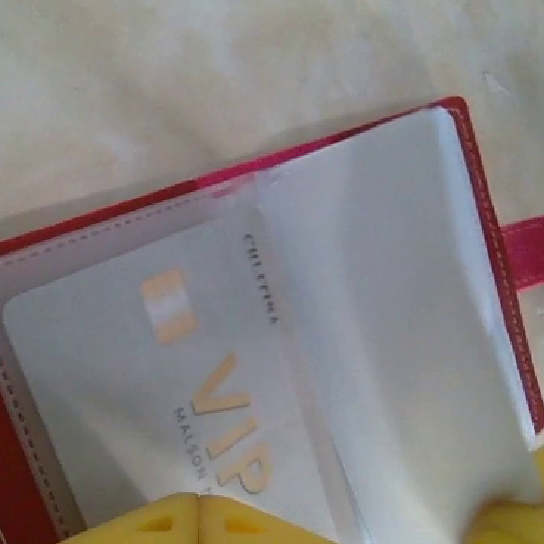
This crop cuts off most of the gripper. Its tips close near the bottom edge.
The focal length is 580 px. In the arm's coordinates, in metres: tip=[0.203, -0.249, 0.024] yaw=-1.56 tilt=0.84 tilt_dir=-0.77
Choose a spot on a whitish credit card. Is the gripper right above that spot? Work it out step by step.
Whitish credit card: pixel (174, 384)
Spot straight below the gripper: (158, 513)
Offset right in the image: about -0.001 m
Offset up in the image: about 0.023 m
Image right, in the arm's axes = (cos(yaw), sin(yaw)) = (cos(-1.56), sin(-1.56)) = (0.011, -1.000)
Image up, in the arm's axes = (-sin(yaw), cos(yaw)) = (1.000, 0.011)
Move = offset right * image right + offset up * image up = -0.001 * (0.011, -1.000) + 0.023 * (1.000, 0.011) = (0.023, 0.001) m
Target = tip + move = (0.203, -0.249) + (0.023, 0.001) = (0.226, -0.248) m
Length of the move = sqrt(0.023^2 + 0.001^2) = 0.023 m
Lined up (within 0.02 m)? 0.023 >= 0.02, so no
